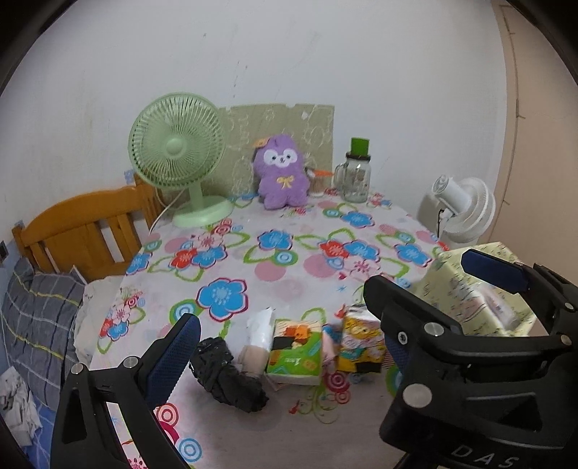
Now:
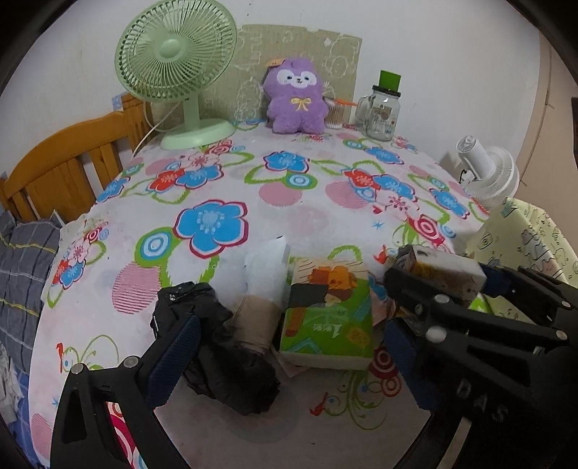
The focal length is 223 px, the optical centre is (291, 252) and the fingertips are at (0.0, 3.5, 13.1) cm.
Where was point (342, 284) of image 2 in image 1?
[302, 336]
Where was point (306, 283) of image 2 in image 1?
[282, 336]
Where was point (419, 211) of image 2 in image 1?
[379, 270]
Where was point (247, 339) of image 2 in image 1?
[249, 370]
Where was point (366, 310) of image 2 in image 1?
[316, 349]
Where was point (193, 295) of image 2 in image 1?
[212, 346]
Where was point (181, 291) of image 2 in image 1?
[205, 344]
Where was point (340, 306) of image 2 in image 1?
[300, 348]
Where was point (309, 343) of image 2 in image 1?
[282, 368]
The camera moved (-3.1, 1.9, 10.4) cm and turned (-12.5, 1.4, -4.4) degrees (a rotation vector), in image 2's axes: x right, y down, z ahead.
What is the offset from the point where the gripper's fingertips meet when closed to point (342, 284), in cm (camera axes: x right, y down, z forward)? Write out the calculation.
Same point in image 1: (302, 336)
Lens distortion: small
With the camera's turn undone = (302, 336) rotated by (12.5, -1.4, 4.4) degrees = (292, 284)
Parallax in x = 292 − 342 = -50 px
Pixels from centre = 292 − 291 = 1 px
Depth = (focal length × move right − pixels from centre × move ahead) / parallax = (223 × (-3.1) − 1 × 10.4) / (-50) = (-691.3 − 10.4) / (-50) = -701.7 / (-50) = 14.0 cm
Right of the camera = (x − centre x) × depth / focal length = (342 − 291) × 14.0 / 223 = 3.2 cm
Down from the camera = (y − centre y) × depth / focal length = (284 − 252) × 14.0 / 223 = 2.0 cm
From the fingertips = (right, down, depth) − fingertips = (3.2, 2.0, 14.0) − (0.0, 3.5, 13.1) = (3.2, -1.5, 0.9) cm
Is that point where the fingertips would close? maybe
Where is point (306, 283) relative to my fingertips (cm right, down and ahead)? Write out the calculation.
Same point in image 1: (282, 336)
Lens distortion: too large to triangulate
Depth by eye ≈ 14.1 cm
Right of the camera = (x − centre x) × depth / focal length = (306 − 291) × 14.1 / 223 = 0.9 cm
Down from the camera = (y − centre y) × depth / focal length = (283 − 252) × 14.1 / 223 = 2.0 cm
From the fingertips = (right, down, depth) − fingertips = (0.9, 2.0, 14.1) − (0.0, 3.5, 13.1) = (0.9, -1.5, 1.0) cm
Is that point where the fingertips would close? maybe
